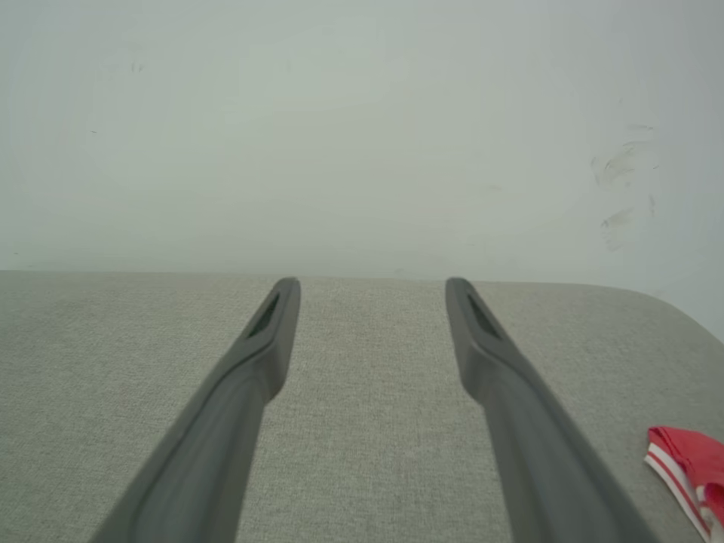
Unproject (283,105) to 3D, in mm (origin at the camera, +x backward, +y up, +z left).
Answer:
(-559, 252, 119)

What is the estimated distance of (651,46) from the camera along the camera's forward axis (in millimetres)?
485

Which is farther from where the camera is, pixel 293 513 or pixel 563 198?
pixel 563 198

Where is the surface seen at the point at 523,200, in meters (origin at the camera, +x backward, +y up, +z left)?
(-0.593, 0.114, -0.261)

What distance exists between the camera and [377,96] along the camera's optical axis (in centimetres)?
54.3

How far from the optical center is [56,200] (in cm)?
67.0

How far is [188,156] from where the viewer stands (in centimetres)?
60.7

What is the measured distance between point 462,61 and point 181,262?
586 millimetres

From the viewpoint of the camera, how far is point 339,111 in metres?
0.556

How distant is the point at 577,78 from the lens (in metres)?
0.511

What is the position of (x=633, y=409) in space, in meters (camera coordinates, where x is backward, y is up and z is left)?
(-0.271, -0.104, -0.204)

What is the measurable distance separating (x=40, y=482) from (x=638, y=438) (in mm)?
392

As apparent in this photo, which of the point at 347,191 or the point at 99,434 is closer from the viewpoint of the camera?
the point at 99,434

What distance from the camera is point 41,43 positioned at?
0.550m

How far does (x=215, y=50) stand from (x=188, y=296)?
1.207ft

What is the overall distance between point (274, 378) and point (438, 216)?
1.849 feet

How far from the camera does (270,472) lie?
0.229 metres

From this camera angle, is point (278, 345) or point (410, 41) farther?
point (410, 41)

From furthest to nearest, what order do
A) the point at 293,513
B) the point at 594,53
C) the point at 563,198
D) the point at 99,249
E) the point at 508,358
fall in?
the point at 99,249 > the point at 563,198 > the point at 594,53 > the point at 293,513 > the point at 508,358

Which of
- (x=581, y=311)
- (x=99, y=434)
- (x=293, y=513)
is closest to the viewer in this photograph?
(x=293, y=513)

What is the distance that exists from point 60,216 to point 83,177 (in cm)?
10.6

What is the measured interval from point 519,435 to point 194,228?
2.261 ft

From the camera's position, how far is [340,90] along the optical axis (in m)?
0.544
